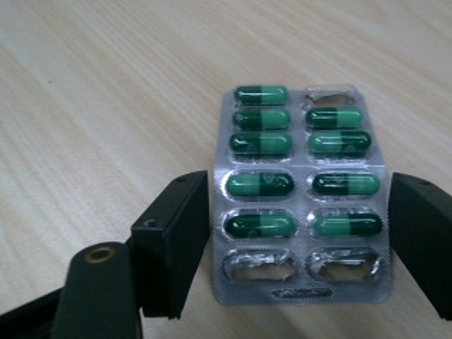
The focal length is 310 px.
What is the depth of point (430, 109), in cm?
12.6
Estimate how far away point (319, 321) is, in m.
0.096
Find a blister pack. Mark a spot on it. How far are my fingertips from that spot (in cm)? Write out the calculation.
Where the fingertips would meet: at (292, 187), depth ≈ 11.2 cm
Blister pack: at (301, 191), depth ≈ 9.9 cm
Ahead = object depth - fingertip depth = 9.9 - 11.2 = -1.3 cm
Right of the fingertips ≈ 0.2 cm
Down from the fingertips ≈ 0.1 cm
Distance = √(ahead² + right² + down²) = √((-1.3)² + 0.2² + 0.1²) = 1.3 cm
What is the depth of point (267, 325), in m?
0.096
